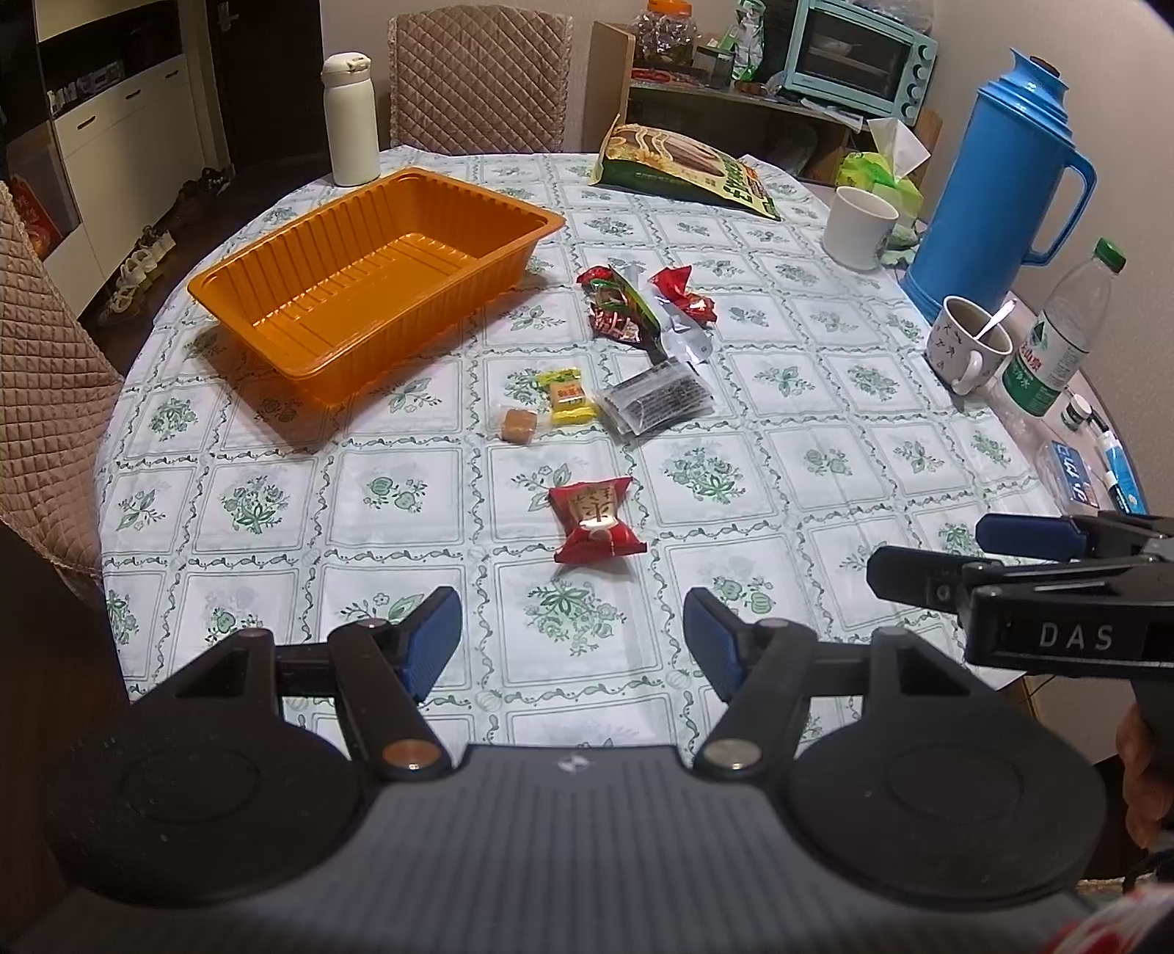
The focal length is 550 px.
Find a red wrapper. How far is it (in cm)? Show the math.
Position in the image: (588, 508)
Edge pixels: (587, 482), (601, 559)
Apparent size = sqrt((601 - 587)**2 + (559 - 482)**2) = 78 px
Real size ~ 4.4 cm
Distance = focal length * real size / apparent size = 550 * 4.4 / 78 = 31.0 cm
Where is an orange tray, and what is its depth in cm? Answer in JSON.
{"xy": [344, 293], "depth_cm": 46.2}
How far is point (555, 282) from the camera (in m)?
0.49
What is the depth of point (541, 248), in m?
0.53
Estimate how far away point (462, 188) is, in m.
0.47
